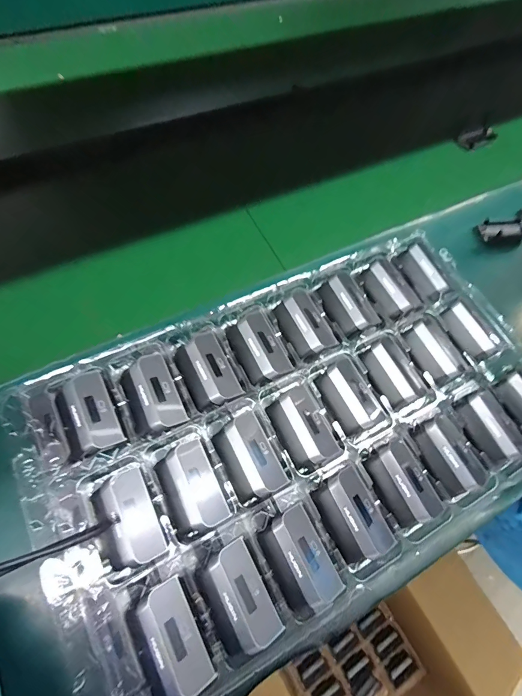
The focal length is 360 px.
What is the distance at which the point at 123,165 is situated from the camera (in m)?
0.617

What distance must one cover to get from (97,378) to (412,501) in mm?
313

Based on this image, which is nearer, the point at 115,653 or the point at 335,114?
the point at 115,653

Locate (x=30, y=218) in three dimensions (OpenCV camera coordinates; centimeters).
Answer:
(-36.5, -20.6, 56.5)

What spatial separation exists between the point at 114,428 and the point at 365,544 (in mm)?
243

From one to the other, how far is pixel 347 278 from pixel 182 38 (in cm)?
65.4

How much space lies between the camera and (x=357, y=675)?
0.869 meters

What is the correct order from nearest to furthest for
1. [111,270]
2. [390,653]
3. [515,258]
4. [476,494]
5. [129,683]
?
[129,683], [476,494], [111,270], [515,258], [390,653]

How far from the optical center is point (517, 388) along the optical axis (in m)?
0.383

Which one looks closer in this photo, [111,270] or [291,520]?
[291,520]

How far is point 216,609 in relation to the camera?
286 millimetres

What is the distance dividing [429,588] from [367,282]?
2.899 feet

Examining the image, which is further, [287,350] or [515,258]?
[515,258]

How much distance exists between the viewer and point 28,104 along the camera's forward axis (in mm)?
598

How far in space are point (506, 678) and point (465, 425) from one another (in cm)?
74.1

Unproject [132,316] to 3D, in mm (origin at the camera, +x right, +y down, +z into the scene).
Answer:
(-184, -45, 508)

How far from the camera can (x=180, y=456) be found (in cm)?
31.6

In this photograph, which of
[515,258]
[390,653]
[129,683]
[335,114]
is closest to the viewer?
[129,683]

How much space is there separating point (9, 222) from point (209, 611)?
1.944 ft

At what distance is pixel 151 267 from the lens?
1.597 feet

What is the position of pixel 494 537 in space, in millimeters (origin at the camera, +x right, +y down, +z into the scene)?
(460, 374, 700)

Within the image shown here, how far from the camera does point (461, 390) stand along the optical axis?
38.0 centimetres

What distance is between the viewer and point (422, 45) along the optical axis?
2.503ft
